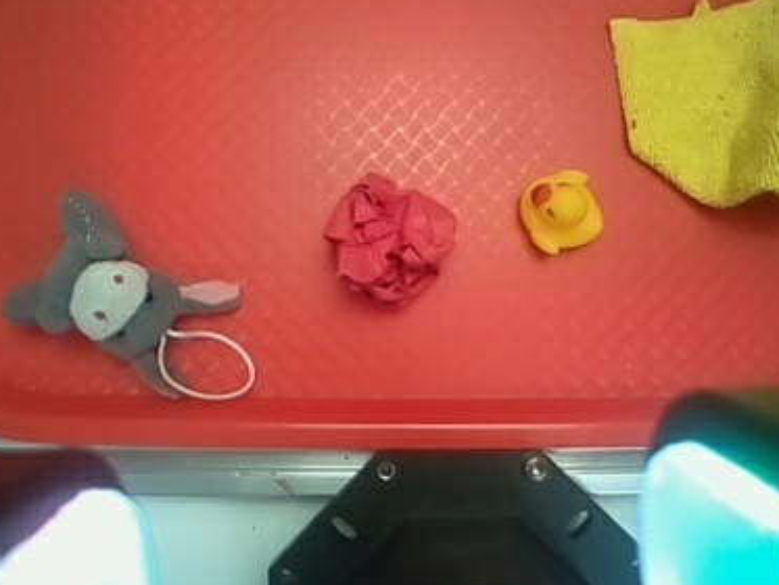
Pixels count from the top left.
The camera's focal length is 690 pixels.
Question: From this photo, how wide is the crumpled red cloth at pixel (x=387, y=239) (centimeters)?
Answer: 4.8cm

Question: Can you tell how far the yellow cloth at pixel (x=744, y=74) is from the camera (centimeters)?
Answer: 29.5cm

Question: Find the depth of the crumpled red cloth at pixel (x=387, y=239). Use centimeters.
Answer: 26.6cm

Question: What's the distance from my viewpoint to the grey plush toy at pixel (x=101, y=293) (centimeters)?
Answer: 28.1cm

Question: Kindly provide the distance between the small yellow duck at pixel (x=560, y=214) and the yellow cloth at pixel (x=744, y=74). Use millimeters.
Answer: 103mm

